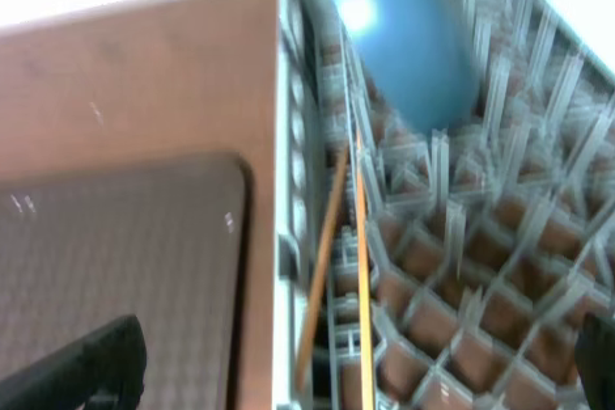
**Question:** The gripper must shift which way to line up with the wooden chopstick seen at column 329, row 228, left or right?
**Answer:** left

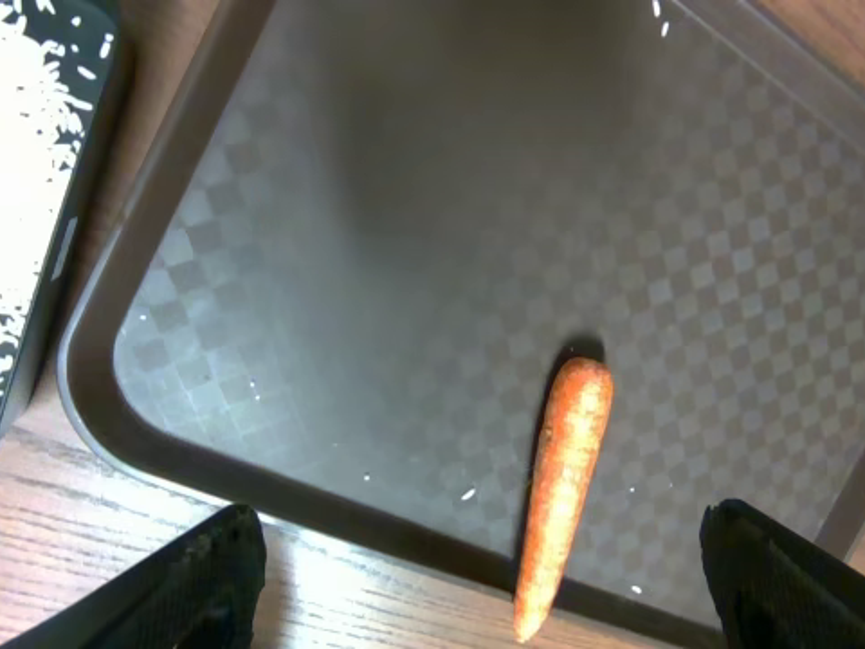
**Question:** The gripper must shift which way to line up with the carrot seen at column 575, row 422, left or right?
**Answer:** right

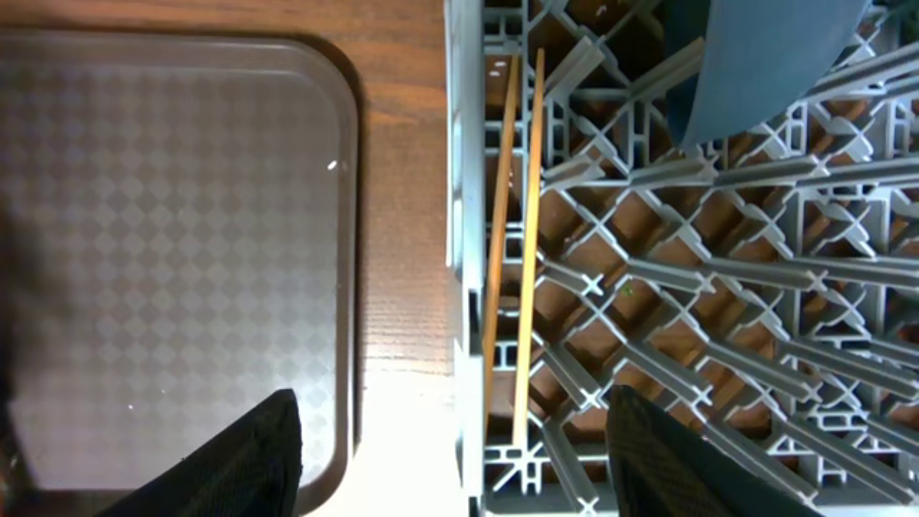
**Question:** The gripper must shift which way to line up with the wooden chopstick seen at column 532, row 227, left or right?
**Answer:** right

